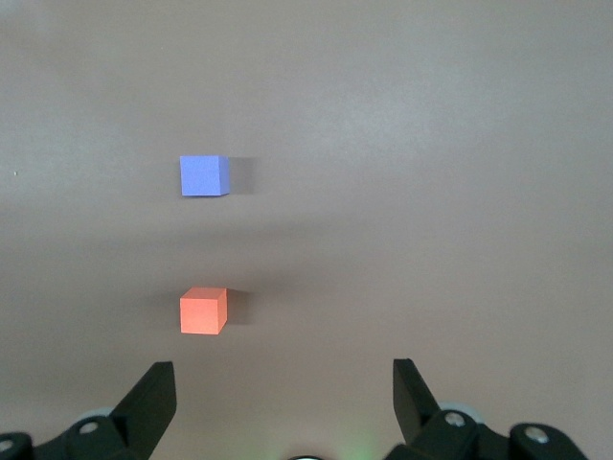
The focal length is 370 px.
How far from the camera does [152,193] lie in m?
0.63

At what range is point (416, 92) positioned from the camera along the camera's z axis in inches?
23.22

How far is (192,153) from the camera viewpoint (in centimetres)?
62.0

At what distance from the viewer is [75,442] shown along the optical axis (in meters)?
0.10

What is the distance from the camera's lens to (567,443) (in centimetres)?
9.3

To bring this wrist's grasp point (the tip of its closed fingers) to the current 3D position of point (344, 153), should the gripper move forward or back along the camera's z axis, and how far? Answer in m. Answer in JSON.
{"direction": "forward", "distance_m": 0.447}

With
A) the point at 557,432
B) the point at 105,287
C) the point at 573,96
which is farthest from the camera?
the point at 105,287

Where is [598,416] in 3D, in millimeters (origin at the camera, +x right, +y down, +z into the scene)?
(530, 339, 675)

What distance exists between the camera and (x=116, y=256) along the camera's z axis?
65.6 centimetres

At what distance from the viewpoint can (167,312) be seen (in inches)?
26.43

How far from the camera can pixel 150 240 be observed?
64.8 cm

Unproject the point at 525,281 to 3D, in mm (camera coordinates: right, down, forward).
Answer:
(375, 86, 637)

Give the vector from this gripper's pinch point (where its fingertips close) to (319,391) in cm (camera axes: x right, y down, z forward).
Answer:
(3.0, 23.8, 52.4)

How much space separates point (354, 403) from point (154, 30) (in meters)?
0.73

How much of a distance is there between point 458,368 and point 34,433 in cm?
82.7

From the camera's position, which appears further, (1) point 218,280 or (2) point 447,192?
(1) point 218,280

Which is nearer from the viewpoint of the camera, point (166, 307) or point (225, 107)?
point (225, 107)

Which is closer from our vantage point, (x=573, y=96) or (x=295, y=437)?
(x=573, y=96)

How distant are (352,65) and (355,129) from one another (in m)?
0.10

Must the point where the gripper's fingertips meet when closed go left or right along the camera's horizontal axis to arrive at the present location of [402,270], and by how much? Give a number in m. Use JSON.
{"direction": "right", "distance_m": 0.173}

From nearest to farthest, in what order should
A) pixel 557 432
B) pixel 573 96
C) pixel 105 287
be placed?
pixel 557 432
pixel 573 96
pixel 105 287

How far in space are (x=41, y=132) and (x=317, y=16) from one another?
49.8cm

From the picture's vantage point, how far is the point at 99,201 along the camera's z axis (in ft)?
2.10

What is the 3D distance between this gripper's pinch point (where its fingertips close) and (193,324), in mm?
487

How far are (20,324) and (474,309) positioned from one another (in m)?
0.83

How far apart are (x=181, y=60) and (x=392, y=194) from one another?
406 mm

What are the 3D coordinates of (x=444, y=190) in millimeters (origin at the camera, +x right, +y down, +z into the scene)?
(226, -69, 615)
